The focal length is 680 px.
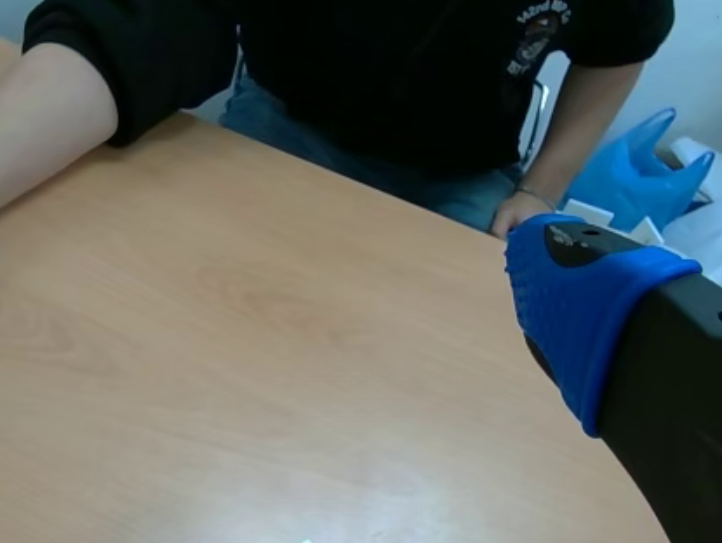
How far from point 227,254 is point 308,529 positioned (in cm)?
21.9

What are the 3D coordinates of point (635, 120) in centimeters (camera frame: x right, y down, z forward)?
(80.2, -44.3, 201.6)

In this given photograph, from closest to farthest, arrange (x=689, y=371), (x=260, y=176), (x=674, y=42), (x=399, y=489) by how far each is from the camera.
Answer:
(x=689, y=371) → (x=399, y=489) → (x=260, y=176) → (x=674, y=42)

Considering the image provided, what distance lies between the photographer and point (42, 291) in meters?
0.457

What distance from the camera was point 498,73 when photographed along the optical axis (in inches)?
28.80

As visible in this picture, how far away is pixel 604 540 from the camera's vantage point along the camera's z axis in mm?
465

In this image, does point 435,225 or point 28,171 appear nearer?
point 28,171

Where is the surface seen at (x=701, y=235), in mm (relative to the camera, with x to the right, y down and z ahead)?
(841, -91, 1735)

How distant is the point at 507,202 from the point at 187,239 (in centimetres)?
51.7

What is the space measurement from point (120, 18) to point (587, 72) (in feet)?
1.826

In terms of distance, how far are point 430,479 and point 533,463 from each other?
8.1 centimetres

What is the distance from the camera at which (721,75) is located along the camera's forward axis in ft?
6.423

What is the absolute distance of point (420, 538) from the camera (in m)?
0.426

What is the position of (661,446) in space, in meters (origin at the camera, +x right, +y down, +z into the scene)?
(0.037, 0.022, 0.089)

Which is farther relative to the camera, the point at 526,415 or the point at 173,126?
the point at 173,126

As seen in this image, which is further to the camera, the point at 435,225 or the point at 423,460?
the point at 435,225

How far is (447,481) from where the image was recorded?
45.8 centimetres

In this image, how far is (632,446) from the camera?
0.095m

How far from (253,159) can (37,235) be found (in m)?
0.209

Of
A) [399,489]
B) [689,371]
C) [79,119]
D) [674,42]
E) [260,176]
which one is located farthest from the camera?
[674,42]

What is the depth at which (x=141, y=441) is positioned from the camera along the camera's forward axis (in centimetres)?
41.1

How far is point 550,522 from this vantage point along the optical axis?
18.17 inches

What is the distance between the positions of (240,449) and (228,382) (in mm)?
49
